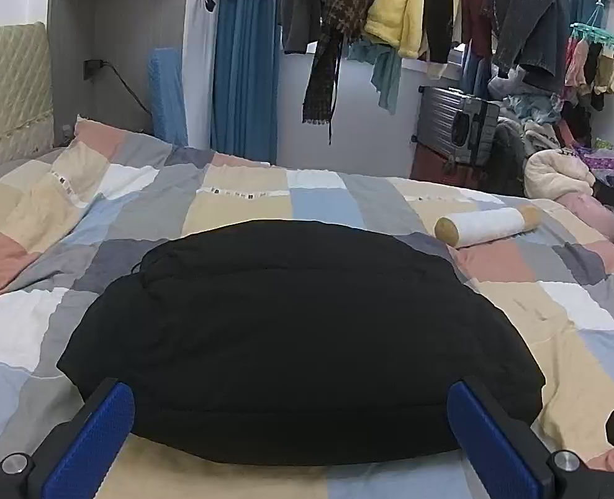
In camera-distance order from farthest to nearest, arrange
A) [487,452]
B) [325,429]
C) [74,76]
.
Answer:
[74,76] > [325,429] > [487,452]

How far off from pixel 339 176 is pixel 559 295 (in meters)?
0.720

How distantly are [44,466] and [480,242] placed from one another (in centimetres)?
92.6

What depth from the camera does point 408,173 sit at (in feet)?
8.891

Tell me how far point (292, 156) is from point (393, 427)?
7.977 feet

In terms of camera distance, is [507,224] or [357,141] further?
[357,141]

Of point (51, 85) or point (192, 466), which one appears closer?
point (192, 466)

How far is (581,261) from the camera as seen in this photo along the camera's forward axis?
2.808 feet

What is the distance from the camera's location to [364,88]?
2.392m

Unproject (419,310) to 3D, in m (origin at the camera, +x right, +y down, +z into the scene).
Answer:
(0.123, 0.065, 0.400)

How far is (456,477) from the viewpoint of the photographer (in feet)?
1.142

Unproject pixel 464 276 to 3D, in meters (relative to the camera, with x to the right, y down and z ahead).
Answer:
(0.314, 0.052, 0.718)

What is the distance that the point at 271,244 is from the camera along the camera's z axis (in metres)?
0.492

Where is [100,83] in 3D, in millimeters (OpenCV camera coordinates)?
(-931, -771, 1443)

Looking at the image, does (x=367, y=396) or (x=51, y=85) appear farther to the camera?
(x=51, y=85)

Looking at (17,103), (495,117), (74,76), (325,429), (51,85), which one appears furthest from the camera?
(495,117)

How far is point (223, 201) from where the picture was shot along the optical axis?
900 mm

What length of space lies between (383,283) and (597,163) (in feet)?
6.699

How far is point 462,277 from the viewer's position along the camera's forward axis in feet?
2.357

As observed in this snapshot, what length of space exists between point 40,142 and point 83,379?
115.6 centimetres

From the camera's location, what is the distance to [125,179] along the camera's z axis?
959 mm

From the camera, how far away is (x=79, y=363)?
30.3 centimetres

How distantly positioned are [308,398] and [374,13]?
58.07 inches
